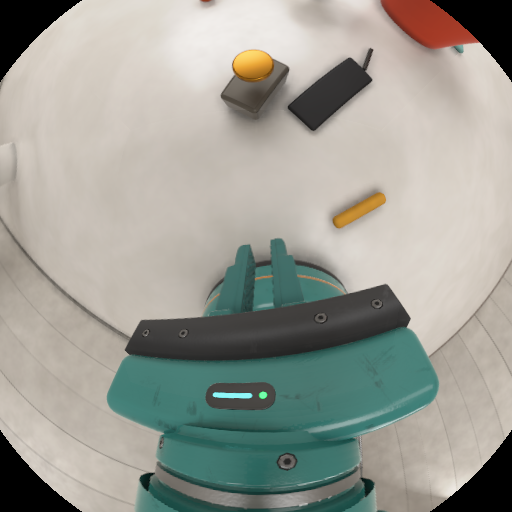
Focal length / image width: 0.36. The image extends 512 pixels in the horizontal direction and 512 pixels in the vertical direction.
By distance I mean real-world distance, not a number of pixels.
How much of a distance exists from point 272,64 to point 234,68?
0.204 ft

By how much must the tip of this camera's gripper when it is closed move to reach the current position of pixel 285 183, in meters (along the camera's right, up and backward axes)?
(0.070, 0.182, -0.296)

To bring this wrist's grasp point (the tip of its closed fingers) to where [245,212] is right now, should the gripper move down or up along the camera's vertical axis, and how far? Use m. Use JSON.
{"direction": "up", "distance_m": 0.114}

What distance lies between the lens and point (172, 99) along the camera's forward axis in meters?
0.330

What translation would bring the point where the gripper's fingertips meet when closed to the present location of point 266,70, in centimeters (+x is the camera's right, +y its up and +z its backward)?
(1.1, 29.6, -4.1)

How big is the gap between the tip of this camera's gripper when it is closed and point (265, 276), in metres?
0.326

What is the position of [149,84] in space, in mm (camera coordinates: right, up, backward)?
(-293, 472, -295)

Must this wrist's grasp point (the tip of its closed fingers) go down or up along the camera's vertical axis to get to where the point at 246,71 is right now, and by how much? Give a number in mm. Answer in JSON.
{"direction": "up", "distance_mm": 295}

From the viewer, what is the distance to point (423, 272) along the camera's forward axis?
22.54 inches

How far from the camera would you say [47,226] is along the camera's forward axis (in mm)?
516

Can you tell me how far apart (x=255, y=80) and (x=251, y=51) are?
2.49 inches

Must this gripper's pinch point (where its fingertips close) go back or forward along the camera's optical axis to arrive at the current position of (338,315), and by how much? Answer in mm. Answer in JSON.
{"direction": "back", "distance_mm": 98}

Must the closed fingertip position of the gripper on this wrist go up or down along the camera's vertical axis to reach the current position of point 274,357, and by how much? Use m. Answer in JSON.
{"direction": "down", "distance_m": 0.033}

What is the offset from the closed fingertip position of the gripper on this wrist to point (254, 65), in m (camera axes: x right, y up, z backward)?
(-0.008, 0.305, -0.036)

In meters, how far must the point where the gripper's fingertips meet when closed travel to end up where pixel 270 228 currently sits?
0.371

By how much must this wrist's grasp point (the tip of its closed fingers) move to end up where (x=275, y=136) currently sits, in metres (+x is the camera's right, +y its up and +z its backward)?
(0.042, 0.287, -0.235)

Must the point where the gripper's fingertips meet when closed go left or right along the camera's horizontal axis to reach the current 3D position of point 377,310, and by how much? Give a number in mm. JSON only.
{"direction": "right", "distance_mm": 35}

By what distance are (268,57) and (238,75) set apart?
62mm

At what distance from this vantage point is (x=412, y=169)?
385mm

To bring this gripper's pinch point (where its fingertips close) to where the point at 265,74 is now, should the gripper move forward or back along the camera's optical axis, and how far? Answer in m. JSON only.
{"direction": "forward", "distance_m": 0.046}
